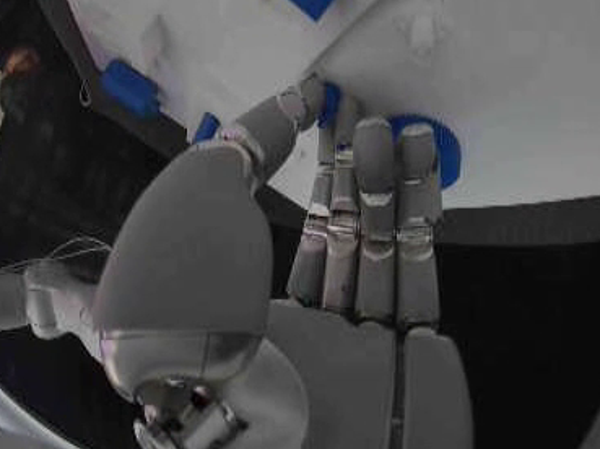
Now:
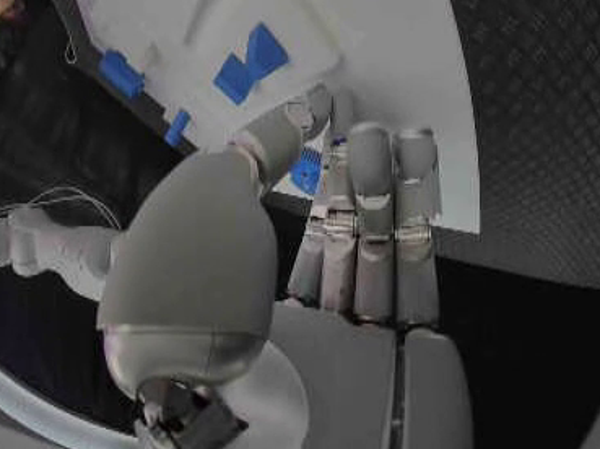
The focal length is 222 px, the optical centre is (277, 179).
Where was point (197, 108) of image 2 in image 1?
[228, 106]
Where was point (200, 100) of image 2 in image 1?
[231, 92]
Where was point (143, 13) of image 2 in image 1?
out of view
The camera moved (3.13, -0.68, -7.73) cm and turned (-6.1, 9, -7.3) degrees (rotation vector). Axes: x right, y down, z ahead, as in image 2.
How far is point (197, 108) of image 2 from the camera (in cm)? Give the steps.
In image 1: (228, 106)
Lens distortion: too large to triangulate
Depth ≈ 23.7 cm
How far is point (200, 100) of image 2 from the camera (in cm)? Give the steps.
In image 1: (231, 92)
Lens distortion: too large to triangulate
Depth ≈ 22.7 cm
